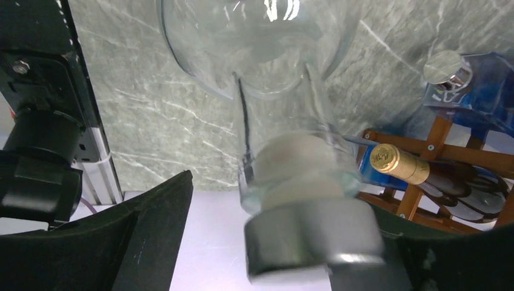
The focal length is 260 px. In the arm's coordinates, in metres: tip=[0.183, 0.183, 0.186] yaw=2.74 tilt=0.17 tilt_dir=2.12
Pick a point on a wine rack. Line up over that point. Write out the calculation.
Wine rack: pixel (431, 148)
Going straight down, the gripper lands at: (230, 11)
Offset right in the image ≈ 0.253 m
Offset up in the image ≈ -0.168 m
Image right, in the arm's axes = (cos(yaw), sin(yaw)) = (cos(2.74), sin(2.74)) = (-0.920, 0.391)
Image up, in the arm's axes = (-sin(yaw), cos(yaw)) = (-0.391, -0.920)
Move = offset right × image right + offset up × image up = 0.253 × (-0.920, 0.391) + (-0.168) × (-0.391, -0.920) = (-0.167, 0.253) m
New position = tip + move = (0.183, 0.183) + (-0.167, 0.253) = (0.016, 0.436) m
Distance to move = √((-0.167)² + 0.253²) = 0.303 m
Lined up to begin with (within 0.02 m)? 0.303 ≥ 0.02, so no
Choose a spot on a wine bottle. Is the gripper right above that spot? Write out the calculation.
Wine bottle: pixel (465, 188)
Going straight down, the gripper lands at: (230, 11)
Offset right in the image ≈ 0.245 m
Offset up in the image ≈ -0.146 m
Image right, in the arm's axes = (cos(yaw), sin(yaw)) = (cos(2.74), sin(2.74)) = (-0.920, 0.391)
Image up, in the arm's axes = (-sin(yaw), cos(yaw)) = (-0.391, -0.920)
Move = offset right × image right + offset up × image up = 0.245 × (-0.920, 0.391) + (-0.146) × (-0.391, -0.920) = (-0.168, 0.230) m
New position = tip + move = (0.183, 0.183) + (-0.168, 0.230) = (0.015, 0.413) m
Distance to move = √((-0.168)² + 0.230²) = 0.285 m
Lined up (within 0.02 m)? 0.285 ≥ 0.02, so no
